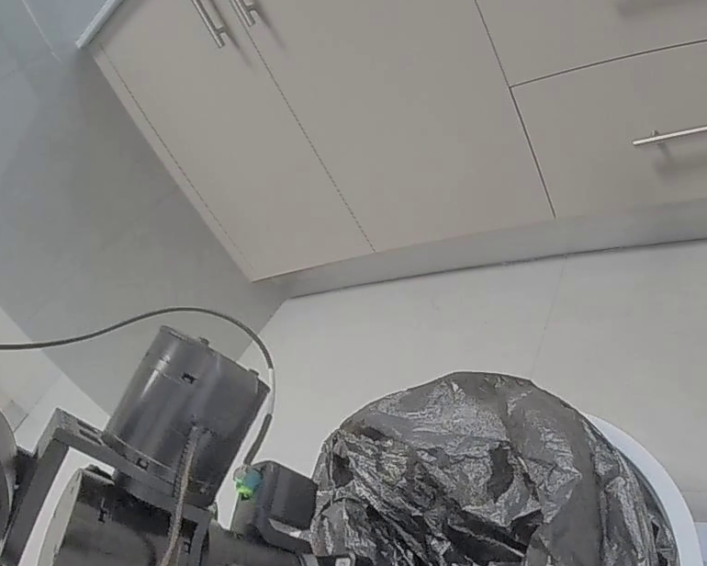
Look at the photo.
| greater camera distance (point (505, 199), point (142, 141)) | point (142, 141) |
| camera range to point (318, 118) (centimeters) | 82 |
| point (121, 381) observed depth (centimeters) | 97 |
| point (193, 98) distance from lens (centimeters) | 93 |
| depth to point (396, 0) (centimeters) | 63 |
| measured depth of point (510, 515) (centimeters) | 23 |
